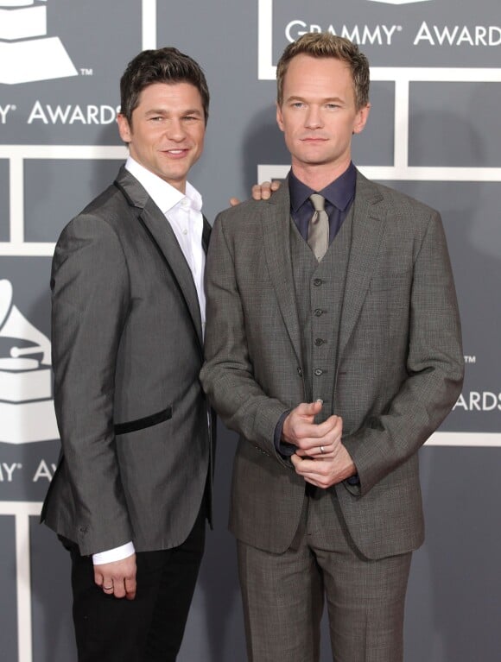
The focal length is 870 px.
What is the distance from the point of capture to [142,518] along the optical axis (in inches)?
78.0

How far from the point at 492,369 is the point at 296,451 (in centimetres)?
123

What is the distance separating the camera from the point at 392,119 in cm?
275

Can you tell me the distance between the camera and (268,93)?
9.09ft

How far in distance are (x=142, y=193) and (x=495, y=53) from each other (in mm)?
1331

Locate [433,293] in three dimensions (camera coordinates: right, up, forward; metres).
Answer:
(0.39, 0.08, 1.84)

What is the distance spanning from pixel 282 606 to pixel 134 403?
55 cm

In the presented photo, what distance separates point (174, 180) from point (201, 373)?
497mm

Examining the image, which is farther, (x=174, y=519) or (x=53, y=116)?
(x=53, y=116)

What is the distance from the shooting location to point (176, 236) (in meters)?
2.12

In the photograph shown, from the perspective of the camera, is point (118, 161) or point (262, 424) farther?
point (118, 161)

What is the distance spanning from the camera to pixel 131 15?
2.75 metres

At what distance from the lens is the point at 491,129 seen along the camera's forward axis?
2.73 metres

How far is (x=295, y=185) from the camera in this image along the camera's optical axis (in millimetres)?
1960

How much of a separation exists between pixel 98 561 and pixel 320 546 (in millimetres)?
483

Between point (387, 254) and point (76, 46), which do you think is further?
point (76, 46)

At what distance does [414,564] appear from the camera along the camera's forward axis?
9.48ft

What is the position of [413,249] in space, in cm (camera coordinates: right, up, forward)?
(35, 18, 186)

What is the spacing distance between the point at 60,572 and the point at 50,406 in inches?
22.6

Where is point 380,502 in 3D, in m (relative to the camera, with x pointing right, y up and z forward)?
(0.28, -0.37, 1.87)

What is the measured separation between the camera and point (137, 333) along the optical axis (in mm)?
1930
